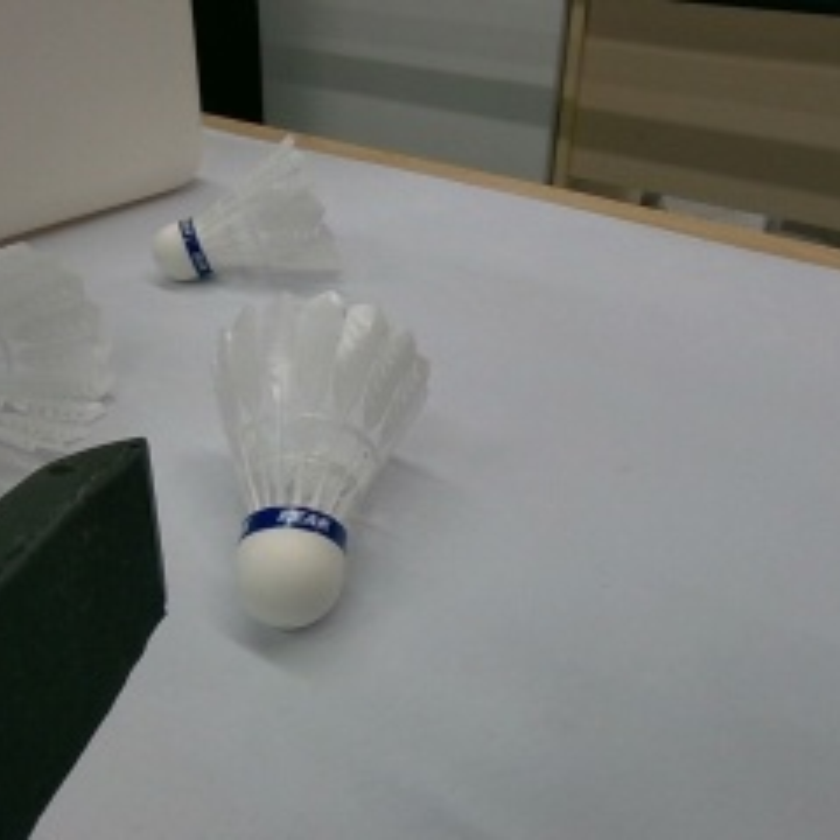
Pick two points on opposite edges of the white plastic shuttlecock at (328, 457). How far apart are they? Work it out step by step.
Real size: about 7.5 cm
Edge pixels: (317, 300), (339, 589)
Size in pixels = sqrt((339 - 317)^2 + (589 - 300)^2) = 290 px
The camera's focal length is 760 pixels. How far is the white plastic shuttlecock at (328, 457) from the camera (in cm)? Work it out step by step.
Depth = focal length * real size / size in pixels = 760 * 7.5 / 290 = 19.7 cm
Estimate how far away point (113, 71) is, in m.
0.38
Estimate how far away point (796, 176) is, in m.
1.31
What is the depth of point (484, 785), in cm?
15.0
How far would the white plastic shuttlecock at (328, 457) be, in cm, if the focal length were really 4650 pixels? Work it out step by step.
Depth = focal length * real size / size in pixels = 4650 * 7.5 / 290 = 120.3 cm
